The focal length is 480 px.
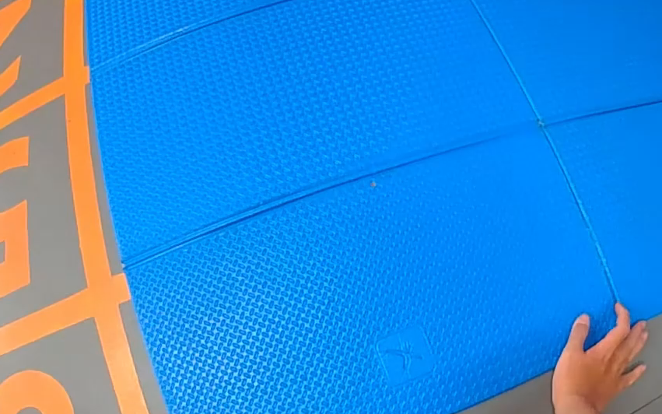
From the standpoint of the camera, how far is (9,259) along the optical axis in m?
0.62

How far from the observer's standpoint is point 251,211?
0.62m

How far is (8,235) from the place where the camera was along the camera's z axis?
2.088ft

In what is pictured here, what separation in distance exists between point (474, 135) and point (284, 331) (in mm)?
372

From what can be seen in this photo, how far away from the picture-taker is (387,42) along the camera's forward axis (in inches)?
27.88

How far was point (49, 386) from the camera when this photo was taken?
55.7 cm

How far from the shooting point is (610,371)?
0.52m

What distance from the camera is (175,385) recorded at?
552mm

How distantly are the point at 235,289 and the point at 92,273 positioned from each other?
0.704ft

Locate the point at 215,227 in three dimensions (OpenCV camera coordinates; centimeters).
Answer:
(-15.1, 2.3, 61.5)

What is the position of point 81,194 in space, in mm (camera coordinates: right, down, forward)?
(-368, -33, 641)

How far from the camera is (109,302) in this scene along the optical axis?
1.948 ft

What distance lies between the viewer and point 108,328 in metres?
0.58

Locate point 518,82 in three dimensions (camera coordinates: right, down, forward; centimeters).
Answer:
(28.0, -20.2, 68.2)

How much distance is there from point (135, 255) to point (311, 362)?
27.5cm

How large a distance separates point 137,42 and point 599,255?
78.7cm

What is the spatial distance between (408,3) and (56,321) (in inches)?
28.42
